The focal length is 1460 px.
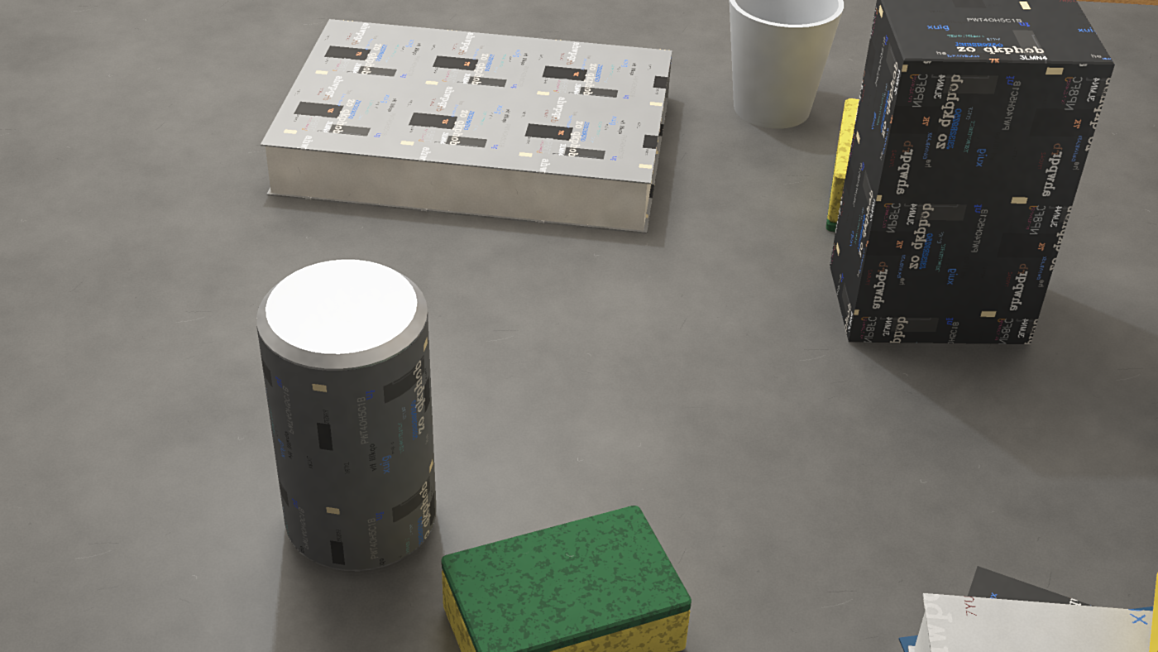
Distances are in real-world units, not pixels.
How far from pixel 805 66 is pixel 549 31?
7.90 inches

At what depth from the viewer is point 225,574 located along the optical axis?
618mm

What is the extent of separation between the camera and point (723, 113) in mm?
918

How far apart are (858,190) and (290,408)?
0.317 meters

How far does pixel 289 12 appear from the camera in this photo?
3.286ft

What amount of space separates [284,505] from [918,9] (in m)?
0.366

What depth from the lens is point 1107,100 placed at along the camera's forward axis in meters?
0.946

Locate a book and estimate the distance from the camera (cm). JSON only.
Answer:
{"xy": [474, 126], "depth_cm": 83.3}

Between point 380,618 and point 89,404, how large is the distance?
196 millimetres

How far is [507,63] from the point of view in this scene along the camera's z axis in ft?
2.918

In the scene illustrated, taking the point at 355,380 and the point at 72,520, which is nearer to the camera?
the point at 355,380

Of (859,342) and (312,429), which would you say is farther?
(859,342)

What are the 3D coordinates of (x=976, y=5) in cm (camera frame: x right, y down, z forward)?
(18.7, -15.1, 68.6)

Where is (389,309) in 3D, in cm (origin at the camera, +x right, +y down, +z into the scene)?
(-7.3, -0.7, 56.6)

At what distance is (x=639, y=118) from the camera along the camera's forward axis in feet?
2.773

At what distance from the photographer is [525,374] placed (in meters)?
0.723

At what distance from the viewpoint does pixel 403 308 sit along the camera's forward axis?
22.30 inches

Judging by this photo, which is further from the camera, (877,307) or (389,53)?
(389,53)

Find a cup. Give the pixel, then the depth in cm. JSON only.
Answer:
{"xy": [779, 57], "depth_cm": 86.7}
